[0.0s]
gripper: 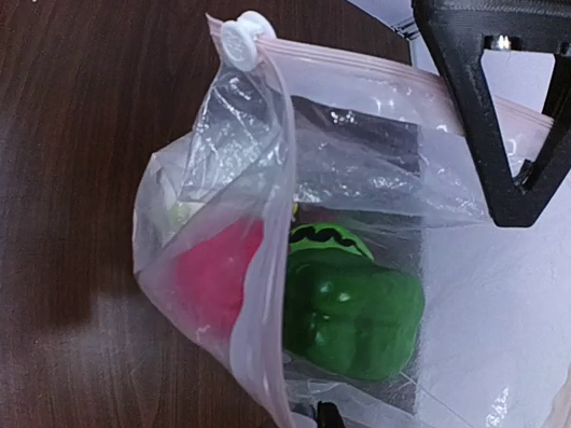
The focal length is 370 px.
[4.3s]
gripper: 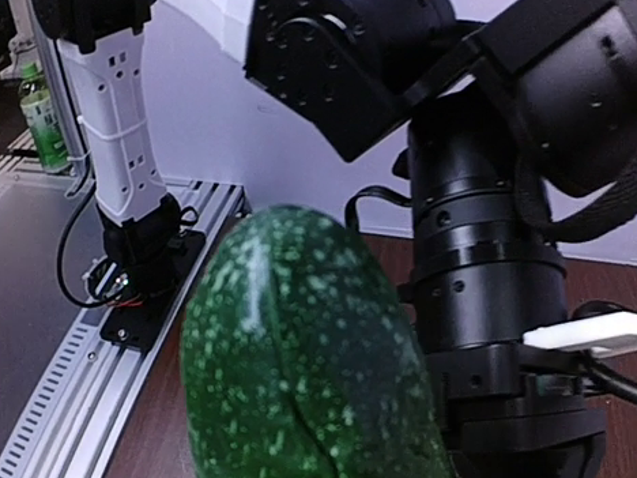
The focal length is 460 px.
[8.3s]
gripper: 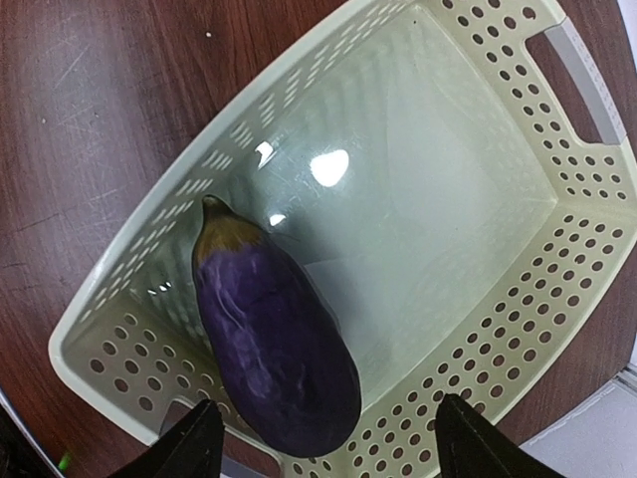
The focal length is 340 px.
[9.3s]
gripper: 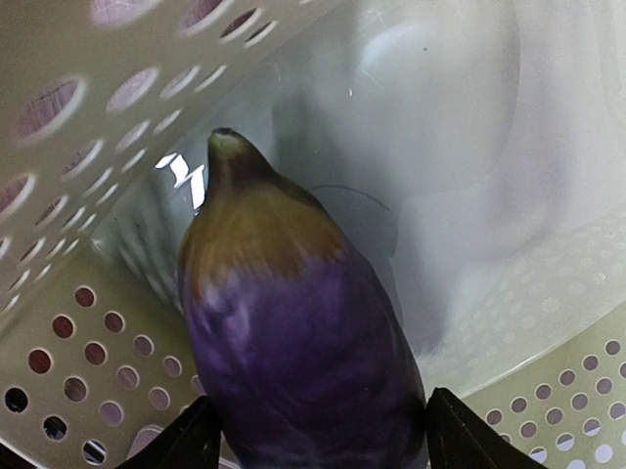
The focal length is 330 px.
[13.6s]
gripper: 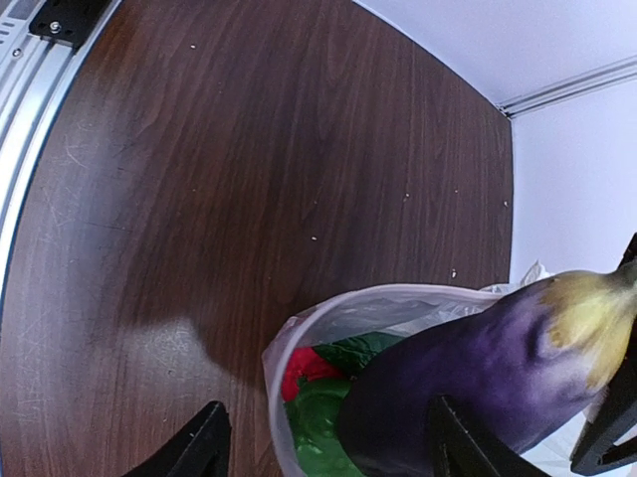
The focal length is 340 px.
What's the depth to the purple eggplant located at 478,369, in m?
Roughly 0.091m.
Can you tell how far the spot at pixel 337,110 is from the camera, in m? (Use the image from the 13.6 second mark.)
Roughly 0.386m.
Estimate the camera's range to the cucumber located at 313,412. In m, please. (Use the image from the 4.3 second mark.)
Roughly 0.057m.
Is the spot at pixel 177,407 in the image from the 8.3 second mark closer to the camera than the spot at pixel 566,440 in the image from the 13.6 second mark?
Yes.
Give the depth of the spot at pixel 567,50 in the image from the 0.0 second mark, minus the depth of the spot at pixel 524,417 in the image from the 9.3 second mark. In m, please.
-0.061m.
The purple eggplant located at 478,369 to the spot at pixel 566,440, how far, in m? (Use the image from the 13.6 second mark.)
Roughly 0.551m.
